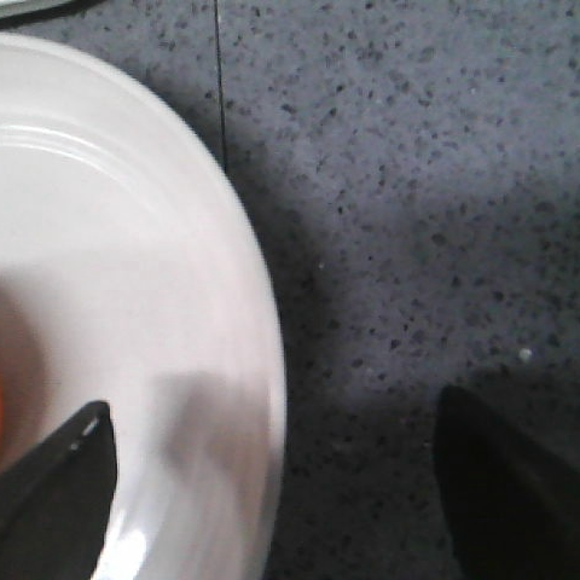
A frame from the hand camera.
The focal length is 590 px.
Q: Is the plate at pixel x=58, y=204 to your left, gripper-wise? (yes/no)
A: yes
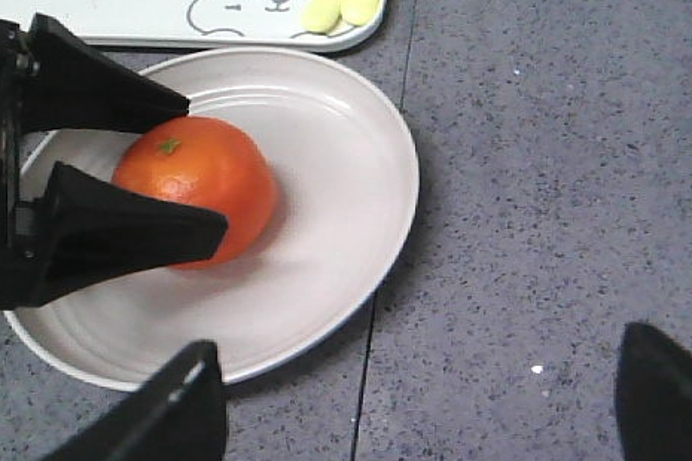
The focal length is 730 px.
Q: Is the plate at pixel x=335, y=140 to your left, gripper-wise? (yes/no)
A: yes
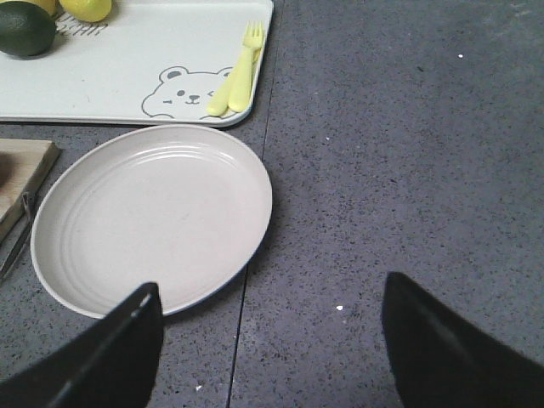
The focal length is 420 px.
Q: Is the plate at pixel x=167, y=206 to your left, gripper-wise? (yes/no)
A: yes
